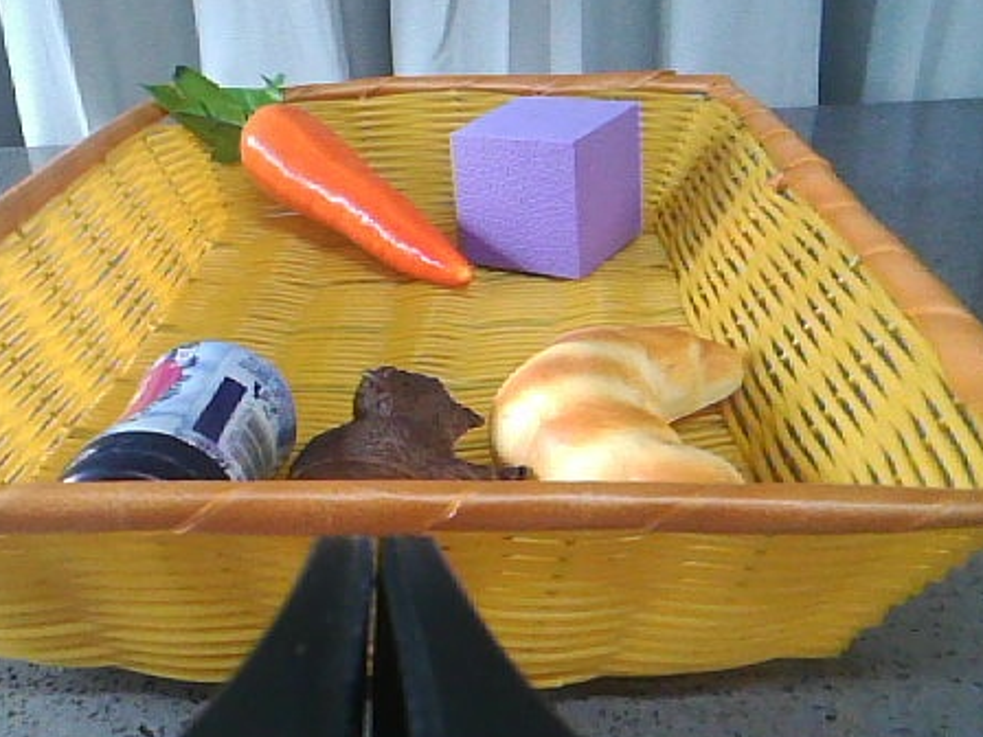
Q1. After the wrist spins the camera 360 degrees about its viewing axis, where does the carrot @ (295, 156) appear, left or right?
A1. left

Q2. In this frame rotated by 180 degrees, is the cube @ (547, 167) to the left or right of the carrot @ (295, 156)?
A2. left

